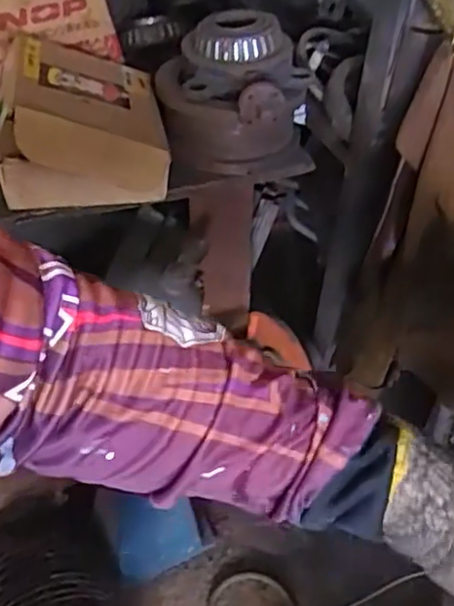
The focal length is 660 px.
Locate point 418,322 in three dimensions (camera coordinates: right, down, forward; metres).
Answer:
(0.325, 0.034, 1.111)

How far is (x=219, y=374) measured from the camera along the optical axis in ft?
1.075

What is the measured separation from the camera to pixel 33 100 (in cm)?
83.8

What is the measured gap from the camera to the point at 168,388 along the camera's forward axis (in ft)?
1.036

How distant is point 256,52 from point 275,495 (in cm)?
72.5

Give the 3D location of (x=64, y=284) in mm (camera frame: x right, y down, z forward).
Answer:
(-74, -8, 304)

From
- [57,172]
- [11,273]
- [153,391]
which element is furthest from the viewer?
[57,172]

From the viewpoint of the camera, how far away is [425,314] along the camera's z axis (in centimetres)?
109.4

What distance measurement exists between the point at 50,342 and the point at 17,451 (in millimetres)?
55

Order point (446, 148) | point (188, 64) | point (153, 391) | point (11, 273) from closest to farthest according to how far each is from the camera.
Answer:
point (11, 273) → point (153, 391) → point (446, 148) → point (188, 64)

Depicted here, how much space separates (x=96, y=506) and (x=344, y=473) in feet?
3.388

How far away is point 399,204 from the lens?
2.688 ft

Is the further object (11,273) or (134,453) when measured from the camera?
(134,453)

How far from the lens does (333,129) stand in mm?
1000

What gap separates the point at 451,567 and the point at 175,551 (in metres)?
1.061

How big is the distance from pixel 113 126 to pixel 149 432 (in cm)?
61.7

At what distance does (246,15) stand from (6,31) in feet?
1.226

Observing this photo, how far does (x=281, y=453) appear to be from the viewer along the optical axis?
332mm

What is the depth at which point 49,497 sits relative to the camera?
4.157 feet

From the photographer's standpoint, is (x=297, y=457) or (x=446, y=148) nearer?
(x=297, y=457)

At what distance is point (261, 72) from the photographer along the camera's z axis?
902 millimetres

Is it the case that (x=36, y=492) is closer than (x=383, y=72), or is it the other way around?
(x=383, y=72)

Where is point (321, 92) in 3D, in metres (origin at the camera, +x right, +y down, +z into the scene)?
(0.145, -0.324, 1.011)
